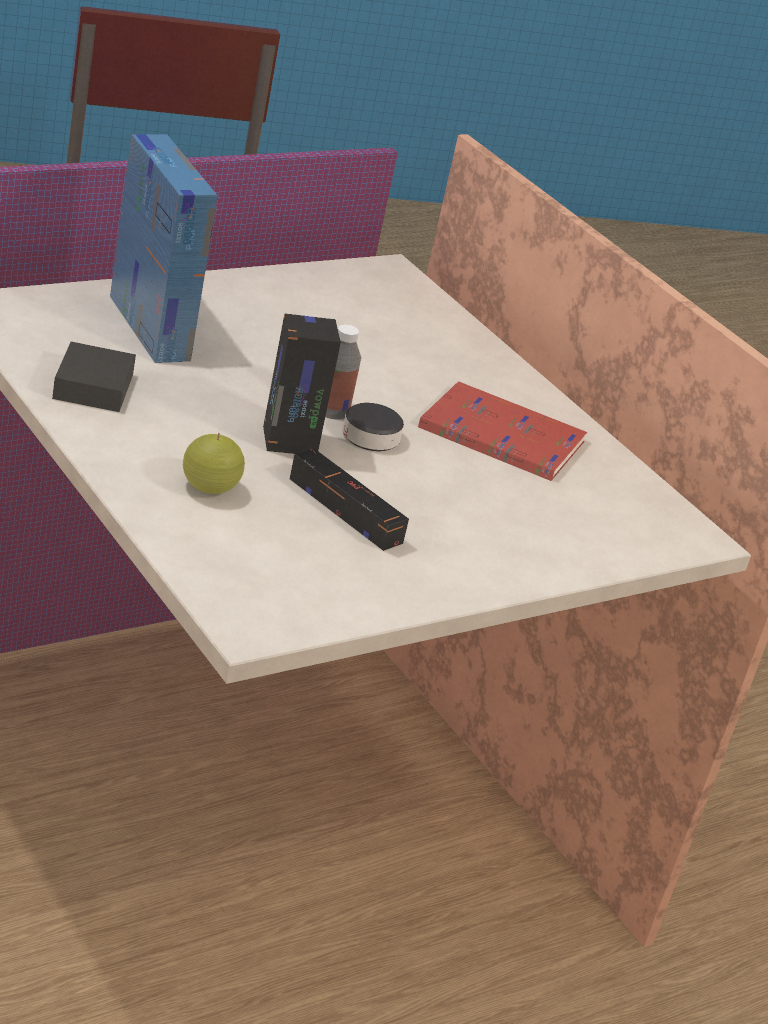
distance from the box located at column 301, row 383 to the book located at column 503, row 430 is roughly 0.36 meters
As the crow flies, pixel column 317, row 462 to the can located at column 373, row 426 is 0.16 meters.
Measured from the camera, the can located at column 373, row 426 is 2.70 meters away.
